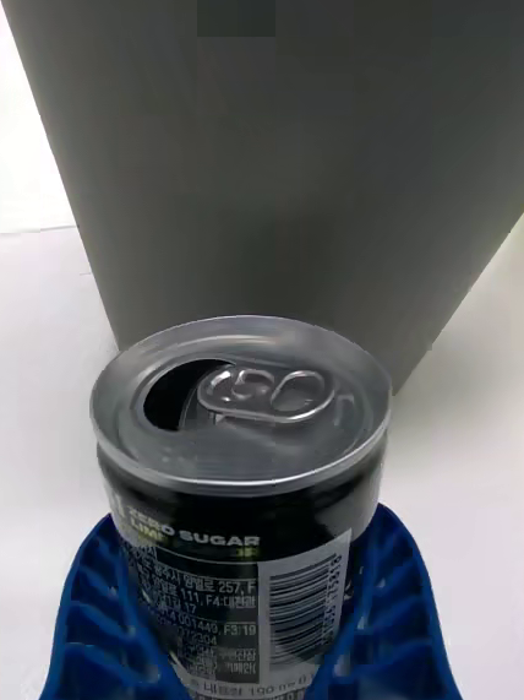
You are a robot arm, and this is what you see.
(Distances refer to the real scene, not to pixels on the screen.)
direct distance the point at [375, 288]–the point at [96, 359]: 13.8 cm
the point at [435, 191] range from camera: 11.7 cm
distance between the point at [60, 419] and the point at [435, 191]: 16.6 cm
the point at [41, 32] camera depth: 10.8 cm
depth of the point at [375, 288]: 14.1 cm
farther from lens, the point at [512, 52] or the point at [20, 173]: the point at [20, 173]
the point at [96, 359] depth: 22.1 cm
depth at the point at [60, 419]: 20.0 cm
